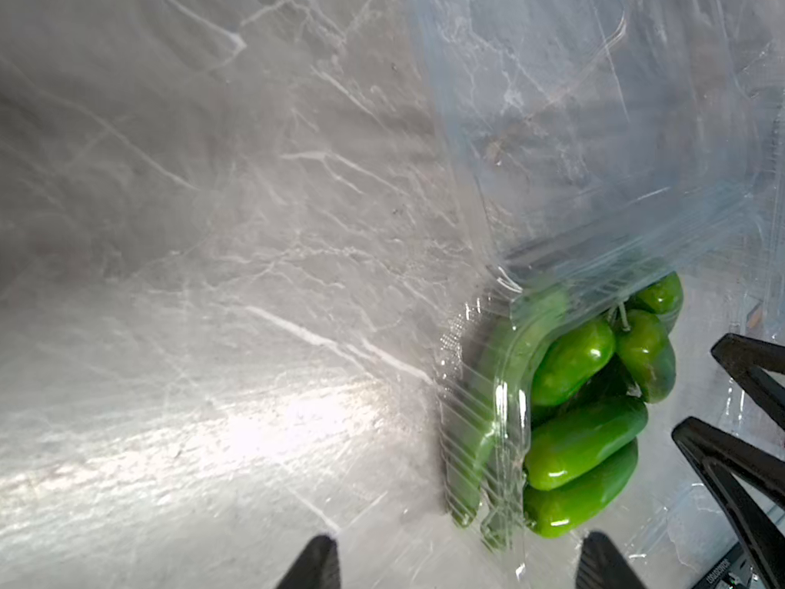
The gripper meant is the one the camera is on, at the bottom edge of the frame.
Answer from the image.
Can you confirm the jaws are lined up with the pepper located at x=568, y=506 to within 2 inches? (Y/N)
N.
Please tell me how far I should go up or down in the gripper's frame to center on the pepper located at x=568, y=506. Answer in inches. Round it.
down 3
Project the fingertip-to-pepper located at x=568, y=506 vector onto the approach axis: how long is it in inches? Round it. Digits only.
3
